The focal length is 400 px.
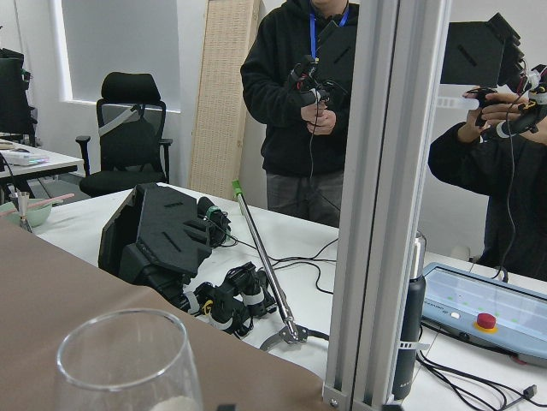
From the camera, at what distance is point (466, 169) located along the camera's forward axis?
136.2 cm

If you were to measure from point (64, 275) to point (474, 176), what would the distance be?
126.5 centimetres

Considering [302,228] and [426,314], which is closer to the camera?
[426,314]

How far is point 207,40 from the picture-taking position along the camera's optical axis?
2.565 meters

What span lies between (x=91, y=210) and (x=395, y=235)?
116.4 centimetres

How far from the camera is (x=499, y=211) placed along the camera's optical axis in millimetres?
1300

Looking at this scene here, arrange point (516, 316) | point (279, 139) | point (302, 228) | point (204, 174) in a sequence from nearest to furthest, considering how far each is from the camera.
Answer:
point (516, 316), point (302, 228), point (279, 139), point (204, 174)

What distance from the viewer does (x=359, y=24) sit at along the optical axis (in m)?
0.303

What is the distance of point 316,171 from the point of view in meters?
1.361

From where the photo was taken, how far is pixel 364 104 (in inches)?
12.49

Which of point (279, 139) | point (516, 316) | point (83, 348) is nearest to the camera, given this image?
point (83, 348)

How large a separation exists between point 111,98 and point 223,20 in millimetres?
1094

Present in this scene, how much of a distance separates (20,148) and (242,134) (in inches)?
49.75

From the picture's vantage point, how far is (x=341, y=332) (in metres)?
0.383

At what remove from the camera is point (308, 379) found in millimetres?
447

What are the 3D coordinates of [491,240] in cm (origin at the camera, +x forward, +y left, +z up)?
(133.6, -73.5, -12.1)

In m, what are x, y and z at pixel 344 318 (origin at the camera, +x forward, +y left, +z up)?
(0.378, -0.066, -0.109)

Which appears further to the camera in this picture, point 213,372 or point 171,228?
point 171,228

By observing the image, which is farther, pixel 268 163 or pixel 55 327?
pixel 268 163

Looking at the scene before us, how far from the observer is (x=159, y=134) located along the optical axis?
3047 millimetres

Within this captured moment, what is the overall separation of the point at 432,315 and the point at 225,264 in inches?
18.45

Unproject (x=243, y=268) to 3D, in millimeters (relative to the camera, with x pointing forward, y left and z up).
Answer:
(660, 52, -107)

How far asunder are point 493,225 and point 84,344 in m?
1.398
